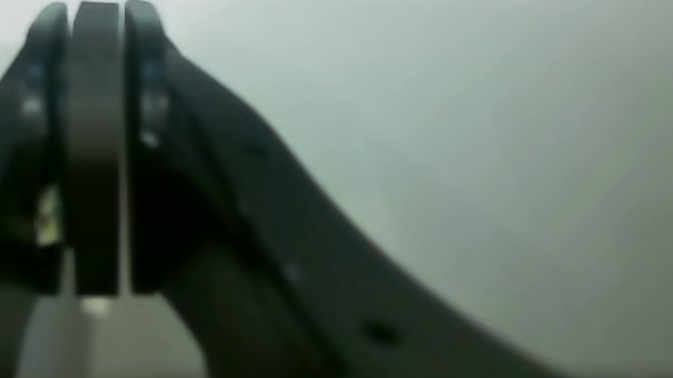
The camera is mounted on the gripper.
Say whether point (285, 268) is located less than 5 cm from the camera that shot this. No.
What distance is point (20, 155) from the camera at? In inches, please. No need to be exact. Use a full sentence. Along the camera's viewing axis, point (20, 155) is 3 in out.
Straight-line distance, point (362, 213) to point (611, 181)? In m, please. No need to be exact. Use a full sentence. Measured in 3D, the distance from point (362, 213) to point (611, 181) is 0.05 m.
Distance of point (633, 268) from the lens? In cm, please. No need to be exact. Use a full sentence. From the viewpoint of this photo, point (633, 268) is 17 cm away.
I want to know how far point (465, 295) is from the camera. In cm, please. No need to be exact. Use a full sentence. The camera sees point (465, 295) at a depth of 16 cm.
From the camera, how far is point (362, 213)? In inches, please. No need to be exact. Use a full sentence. Looking through the camera, point (362, 213) is about 6 in away.
